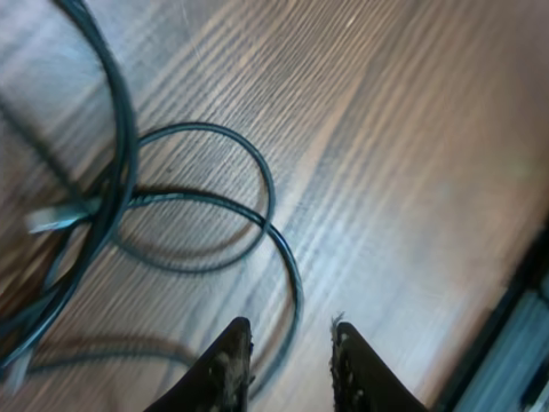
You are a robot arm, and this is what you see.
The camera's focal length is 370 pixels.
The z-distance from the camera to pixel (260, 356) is 8.0in.
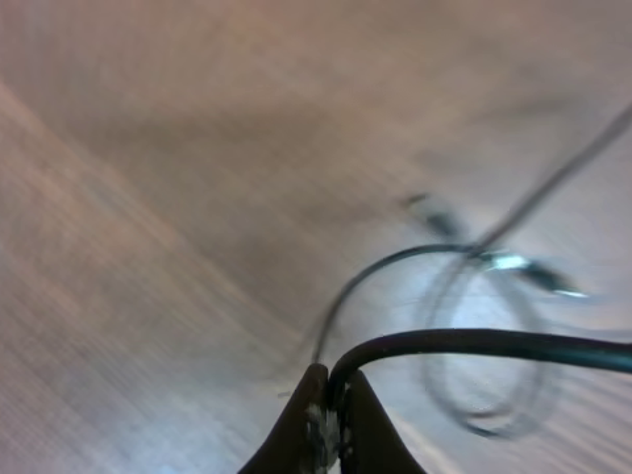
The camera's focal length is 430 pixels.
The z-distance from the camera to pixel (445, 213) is 9.3in.
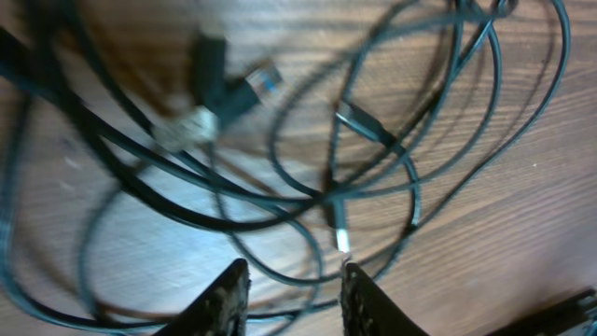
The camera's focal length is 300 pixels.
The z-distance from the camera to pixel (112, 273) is 5.7in.
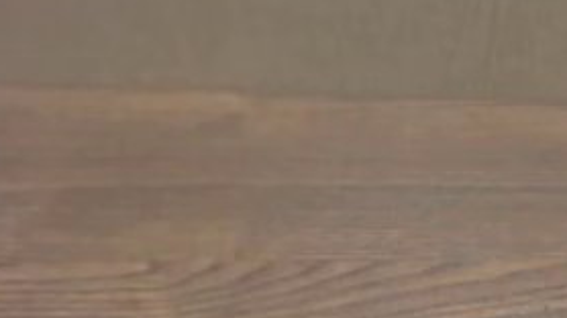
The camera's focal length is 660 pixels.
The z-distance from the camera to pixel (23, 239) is 17.1in.
